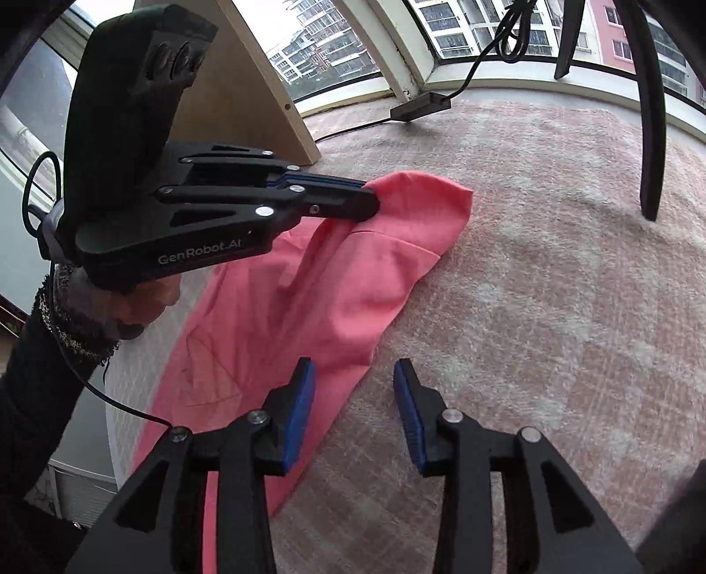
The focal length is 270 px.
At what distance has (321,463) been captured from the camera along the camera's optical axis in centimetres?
12.1

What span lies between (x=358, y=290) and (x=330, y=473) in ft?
0.315

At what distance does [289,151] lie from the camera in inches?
10.98

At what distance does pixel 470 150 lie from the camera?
6.66 inches

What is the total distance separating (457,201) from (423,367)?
0.088 metres

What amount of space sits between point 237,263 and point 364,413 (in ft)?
0.507

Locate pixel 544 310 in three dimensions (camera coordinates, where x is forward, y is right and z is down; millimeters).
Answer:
(101, 87, 7)

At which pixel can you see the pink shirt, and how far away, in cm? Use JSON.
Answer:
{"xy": [353, 282], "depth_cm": 13.8}

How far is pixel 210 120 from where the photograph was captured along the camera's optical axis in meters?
0.308

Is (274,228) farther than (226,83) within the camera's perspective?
No

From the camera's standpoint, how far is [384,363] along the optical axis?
0.431ft

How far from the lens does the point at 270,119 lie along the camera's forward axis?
0.811 ft

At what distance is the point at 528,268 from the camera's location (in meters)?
0.113

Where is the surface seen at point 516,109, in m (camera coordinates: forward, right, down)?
(0.165, 0.144, -0.163)

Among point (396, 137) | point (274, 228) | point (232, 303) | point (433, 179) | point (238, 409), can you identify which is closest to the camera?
point (274, 228)

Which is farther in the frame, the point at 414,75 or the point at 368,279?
the point at 414,75

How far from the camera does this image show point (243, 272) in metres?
0.198

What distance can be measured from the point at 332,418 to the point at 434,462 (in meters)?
0.074
